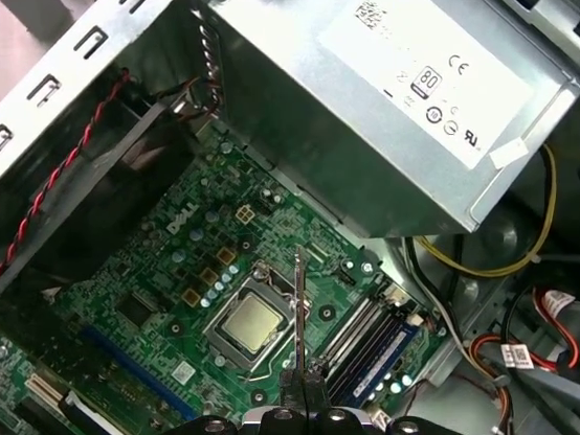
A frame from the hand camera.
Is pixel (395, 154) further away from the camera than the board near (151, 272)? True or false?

false

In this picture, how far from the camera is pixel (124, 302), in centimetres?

27.7 cm from the camera.

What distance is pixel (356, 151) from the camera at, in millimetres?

Close to 173 mm.

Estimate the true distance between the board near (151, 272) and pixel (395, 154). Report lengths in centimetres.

Around 19.3 cm, point to point.

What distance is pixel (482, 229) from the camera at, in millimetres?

Roughly 322 mm.

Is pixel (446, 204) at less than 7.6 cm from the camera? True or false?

false

